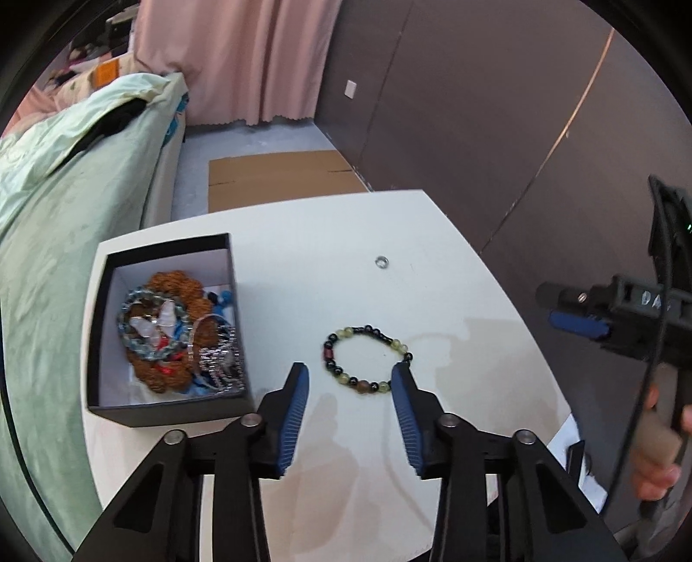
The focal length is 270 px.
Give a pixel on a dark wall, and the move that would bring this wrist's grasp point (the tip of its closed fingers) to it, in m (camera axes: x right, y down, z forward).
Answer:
[498, 108], offset (0.385, -0.528, 0.339)

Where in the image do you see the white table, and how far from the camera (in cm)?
(329, 242), 26.5 cm

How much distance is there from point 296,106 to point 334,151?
418 mm

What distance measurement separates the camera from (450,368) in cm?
21.6

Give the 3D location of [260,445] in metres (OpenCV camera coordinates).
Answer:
(-0.026, 0.043, 0.068)

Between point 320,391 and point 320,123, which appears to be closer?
point 320,391

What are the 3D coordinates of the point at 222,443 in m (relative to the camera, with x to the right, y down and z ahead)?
(-0.036, 0.041, 0.063)

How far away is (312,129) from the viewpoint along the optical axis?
140.4 centimetres

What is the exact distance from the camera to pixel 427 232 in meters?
0.31

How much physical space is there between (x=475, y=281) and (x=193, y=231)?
0.31 metres

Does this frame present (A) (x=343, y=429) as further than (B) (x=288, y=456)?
Yes

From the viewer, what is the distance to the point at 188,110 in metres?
0.99

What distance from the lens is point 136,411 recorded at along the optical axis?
9.9 cm

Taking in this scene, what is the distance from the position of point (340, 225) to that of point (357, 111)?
1.09 m

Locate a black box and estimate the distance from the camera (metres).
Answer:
(167,329), 0.158 metres

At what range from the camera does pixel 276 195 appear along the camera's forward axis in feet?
3.18

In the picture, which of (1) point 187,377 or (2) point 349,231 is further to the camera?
(2) point 349,231

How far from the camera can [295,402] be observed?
0.300 feet

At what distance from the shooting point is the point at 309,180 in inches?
41.81

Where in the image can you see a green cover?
[65, 208]

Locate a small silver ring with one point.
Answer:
[382,262]
